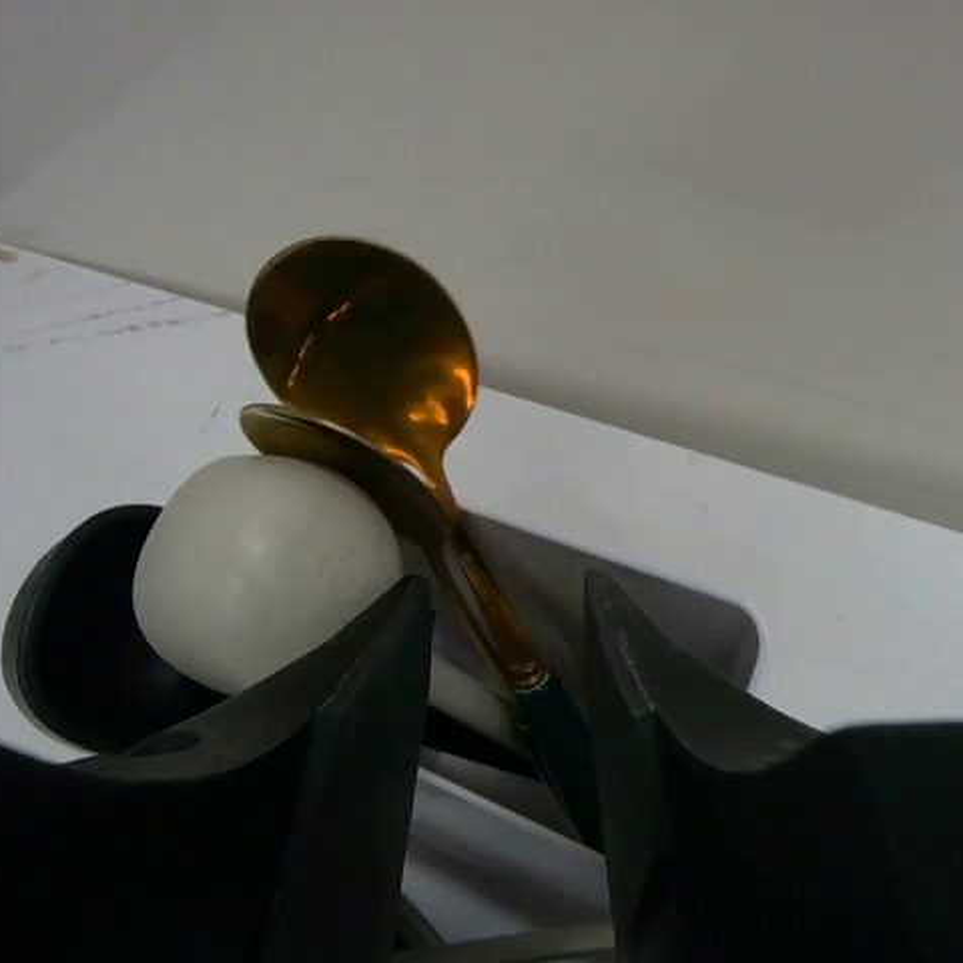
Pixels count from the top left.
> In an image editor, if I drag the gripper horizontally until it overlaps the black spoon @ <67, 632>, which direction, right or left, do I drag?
Left.
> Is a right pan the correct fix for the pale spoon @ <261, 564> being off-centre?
No.
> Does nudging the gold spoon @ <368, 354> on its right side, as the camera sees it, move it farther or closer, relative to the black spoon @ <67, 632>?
Closer.
